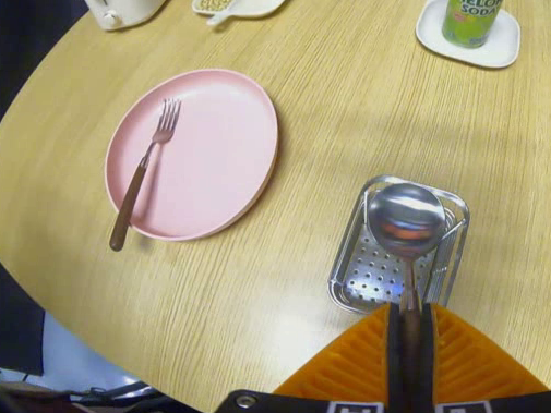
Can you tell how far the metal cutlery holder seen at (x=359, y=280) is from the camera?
11.1 inches

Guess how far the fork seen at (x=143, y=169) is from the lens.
14.2 inches

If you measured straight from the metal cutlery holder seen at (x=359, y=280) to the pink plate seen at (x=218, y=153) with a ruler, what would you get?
7.9 inches

